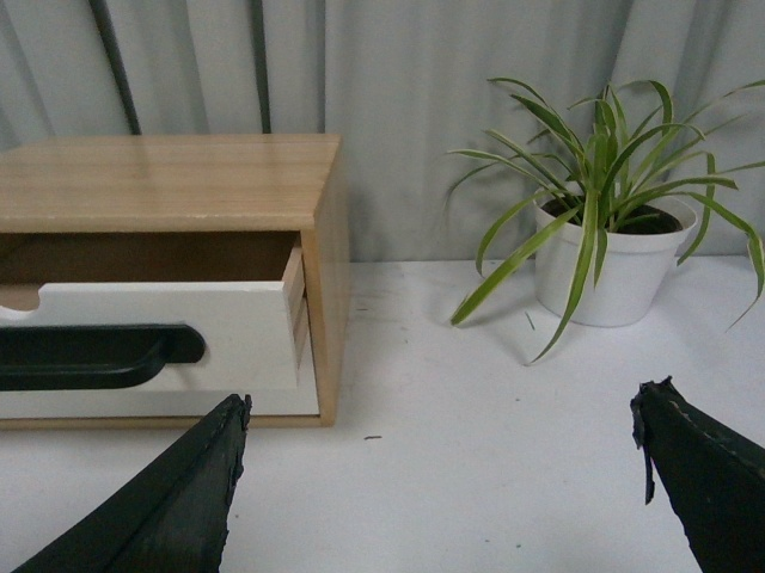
**Question:** Left or right: where is the drawer at (230, 285) relative to the jaws? Tell me briefly.
**Answer:** The side of the gripper that the drawer at (230, 285) is on is the left.

**Question:** To grab the handle at (41, 357), do I steer left or right? Tell me briefly.
**Answer:** With respect to the fingers, the handle at (41, 357) is located on the left.

**Question:** please estimate depth for the handle at (41, 357)
Tell me briefly.
**Answer:** The distance between the lens and the handle at (41, 357) is 27.6 cm.

**Question:** Range to the drawer at (230, 285)? Tell me briefly.
**Answer:** The range from the camera to the drawer at (230, 285) is 27.9 cm.

